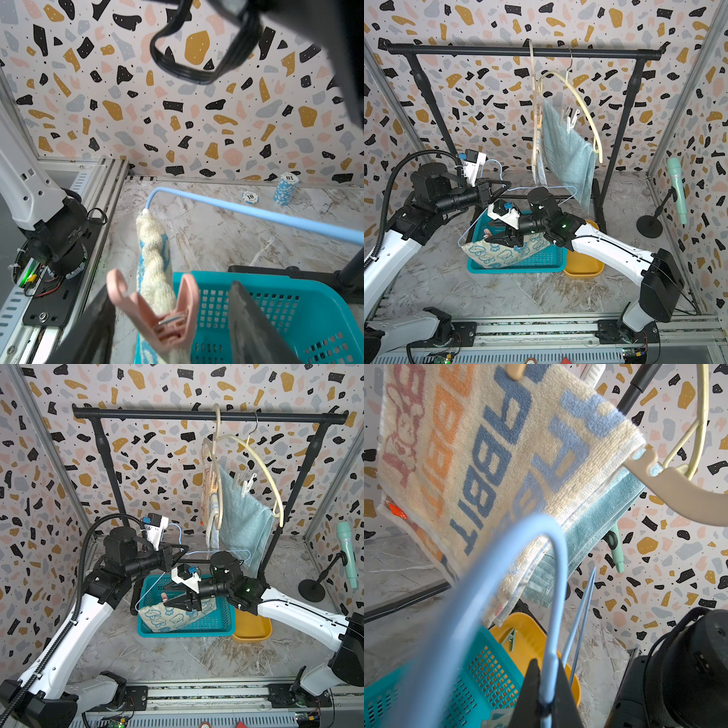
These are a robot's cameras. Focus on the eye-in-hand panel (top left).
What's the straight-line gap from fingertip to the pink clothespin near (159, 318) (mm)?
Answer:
20 mm.
